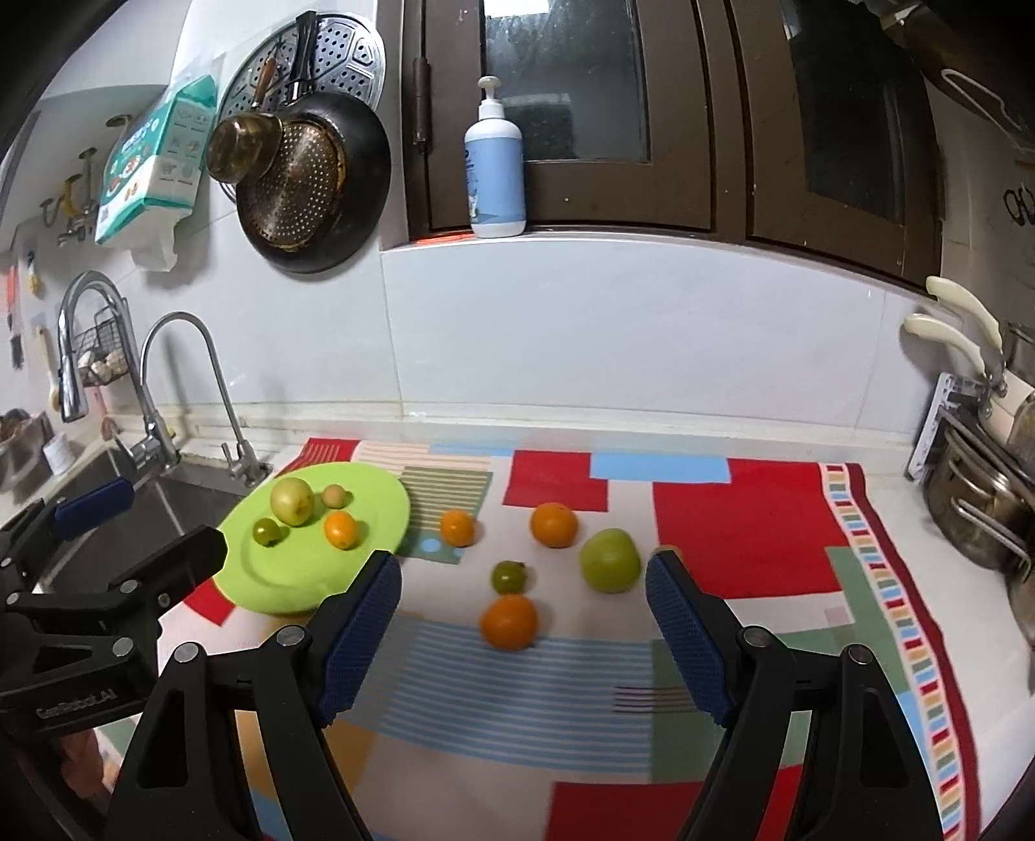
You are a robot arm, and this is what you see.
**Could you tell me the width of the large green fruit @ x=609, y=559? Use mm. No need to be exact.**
44 mm

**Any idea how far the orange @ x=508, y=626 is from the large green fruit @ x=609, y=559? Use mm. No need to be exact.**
88 mm

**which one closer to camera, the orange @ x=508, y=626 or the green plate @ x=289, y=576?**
the orange

